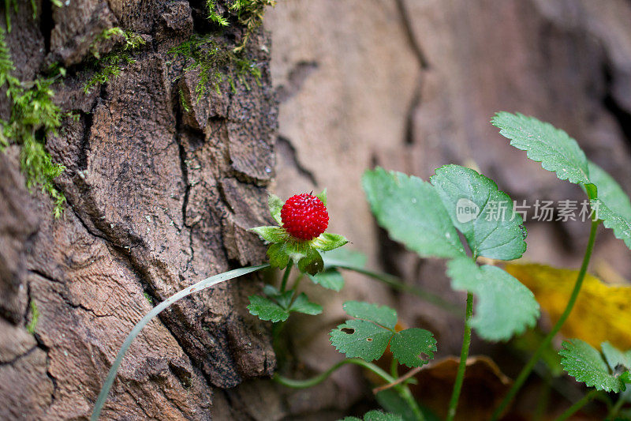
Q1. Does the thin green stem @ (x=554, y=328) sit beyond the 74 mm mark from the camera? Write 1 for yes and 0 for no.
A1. 1

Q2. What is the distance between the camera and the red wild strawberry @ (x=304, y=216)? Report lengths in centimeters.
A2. 12.7 cm

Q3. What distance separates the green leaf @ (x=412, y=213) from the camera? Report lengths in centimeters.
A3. 12.2 cm

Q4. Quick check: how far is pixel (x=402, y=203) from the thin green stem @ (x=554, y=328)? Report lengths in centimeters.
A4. 6.2 cm

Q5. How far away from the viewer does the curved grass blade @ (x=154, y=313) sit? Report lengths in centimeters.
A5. 12.2 cm

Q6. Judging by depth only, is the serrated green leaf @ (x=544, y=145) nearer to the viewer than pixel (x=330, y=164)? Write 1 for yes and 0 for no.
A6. 1

